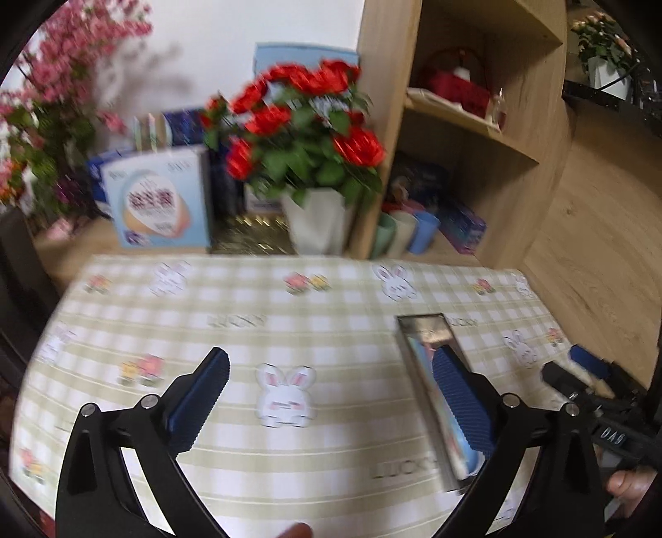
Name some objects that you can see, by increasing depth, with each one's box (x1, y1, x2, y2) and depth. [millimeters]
- wooden shelf: [405, 88, 539, 163], 332 mm
- red rose plant: [201, 60, 385, 205], 345 mm
- rectangular metal tray: [396, 314, 471, 491], 395 mm
- white and blue box: [102, 146, 213, 249], 468 mm
- red basket: [419, 48, 492, 118], 476 mm
- white flower pot: [281, 189, 355, 255], 499 mm
- green cup: [370, 212, 397, 259], 544 mm
- beige cup: [386, 211, 417, 258], 570 mm
- blue cup: [408, 211, 440, 255], 597 mm
- purple box: [437, 199, 487, 255], 677 mm
- wooden shelf: [402, 231, 482, 267], 695 mm

